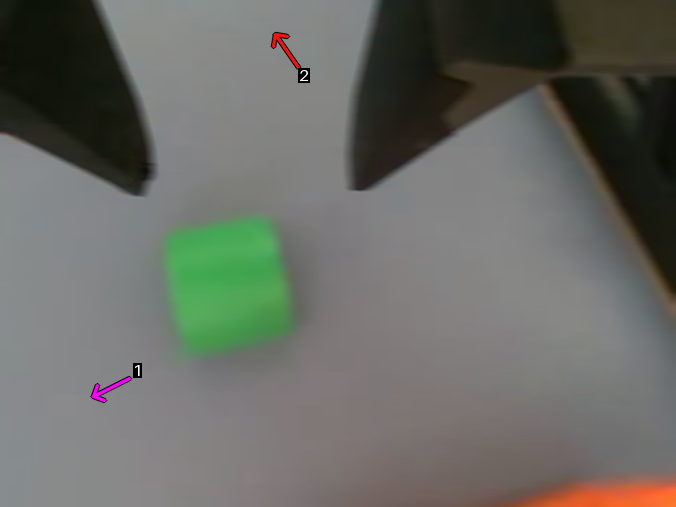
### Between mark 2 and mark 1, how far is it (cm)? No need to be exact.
16 centimetres.

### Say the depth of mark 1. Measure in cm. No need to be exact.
14 centimetres.

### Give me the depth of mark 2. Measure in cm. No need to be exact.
19 centimetres.

